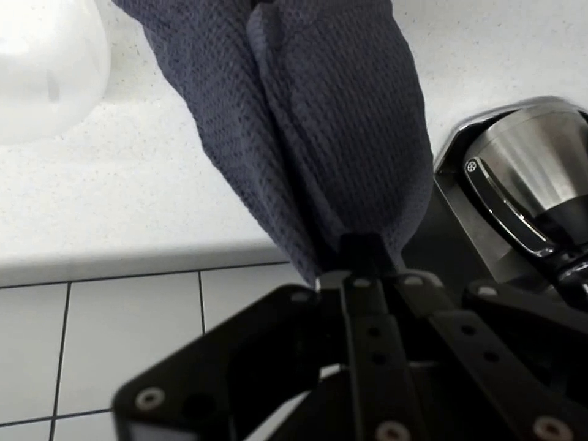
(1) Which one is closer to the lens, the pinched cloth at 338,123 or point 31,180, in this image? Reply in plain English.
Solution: The pinched cloth at 338,123 is the nearer one.
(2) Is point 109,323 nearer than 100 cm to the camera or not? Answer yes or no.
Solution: Yes.
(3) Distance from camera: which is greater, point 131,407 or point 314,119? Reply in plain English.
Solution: Farther: point 314,119
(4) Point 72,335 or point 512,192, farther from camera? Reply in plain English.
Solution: I think point 72,335.
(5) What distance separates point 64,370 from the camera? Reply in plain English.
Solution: Its depth is about 61.7 cm.
